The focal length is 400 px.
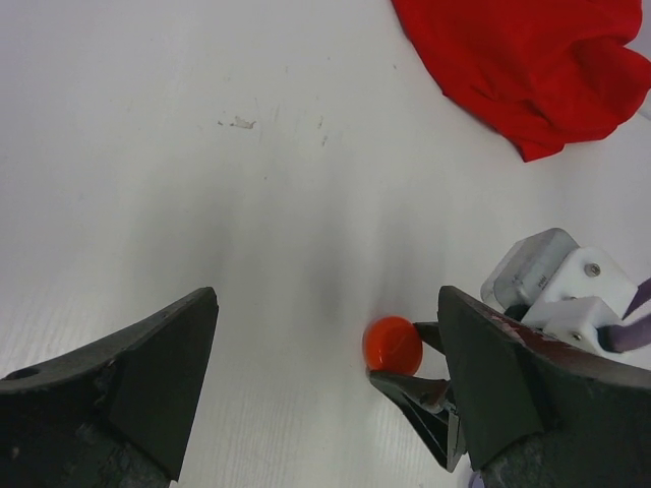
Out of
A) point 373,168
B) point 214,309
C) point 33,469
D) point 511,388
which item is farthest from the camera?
point 373,168

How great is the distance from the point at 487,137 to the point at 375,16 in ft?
0.55

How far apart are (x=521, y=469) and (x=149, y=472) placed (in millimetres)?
85

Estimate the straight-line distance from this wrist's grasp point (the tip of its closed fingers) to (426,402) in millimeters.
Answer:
107

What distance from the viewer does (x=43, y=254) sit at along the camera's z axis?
225 mm

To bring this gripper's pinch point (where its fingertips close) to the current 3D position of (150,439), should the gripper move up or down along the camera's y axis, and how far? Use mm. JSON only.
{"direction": "down", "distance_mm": 27}

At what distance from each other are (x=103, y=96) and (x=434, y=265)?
0.28 m

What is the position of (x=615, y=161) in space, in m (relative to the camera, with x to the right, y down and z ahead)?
(0.387, -0.112, 0.533)

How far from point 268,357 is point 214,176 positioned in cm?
13.1

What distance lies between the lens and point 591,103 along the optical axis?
416mm

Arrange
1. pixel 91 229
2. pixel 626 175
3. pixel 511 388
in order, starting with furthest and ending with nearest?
pixel 626 175, pixel 91 229, pixel 511 388

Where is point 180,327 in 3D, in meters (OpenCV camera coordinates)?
(-0.043, 0.024, 0.112)

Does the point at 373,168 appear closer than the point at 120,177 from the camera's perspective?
No

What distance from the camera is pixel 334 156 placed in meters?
0.33

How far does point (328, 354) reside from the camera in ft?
0.95

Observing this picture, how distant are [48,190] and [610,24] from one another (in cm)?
48.3

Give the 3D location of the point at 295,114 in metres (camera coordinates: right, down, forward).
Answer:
(-0.029, -0.104, 0.320)

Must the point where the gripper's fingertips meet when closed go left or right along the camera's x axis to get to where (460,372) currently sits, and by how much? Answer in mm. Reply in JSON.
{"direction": "right", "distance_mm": 43}

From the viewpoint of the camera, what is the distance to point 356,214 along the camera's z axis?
0.33 metres

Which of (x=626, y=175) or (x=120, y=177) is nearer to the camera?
(x=120, y=177)

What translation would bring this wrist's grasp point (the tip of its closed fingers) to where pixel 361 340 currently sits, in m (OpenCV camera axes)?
(0.025, 0.055, 0.156)

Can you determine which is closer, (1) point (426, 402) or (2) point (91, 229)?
(1) point (426, 402)

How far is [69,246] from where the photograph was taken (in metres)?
0.23

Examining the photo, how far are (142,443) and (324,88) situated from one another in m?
0.31

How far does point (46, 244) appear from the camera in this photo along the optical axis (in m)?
0.23

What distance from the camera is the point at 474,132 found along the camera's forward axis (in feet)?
1.35

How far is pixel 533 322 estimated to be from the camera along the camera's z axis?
142 mm
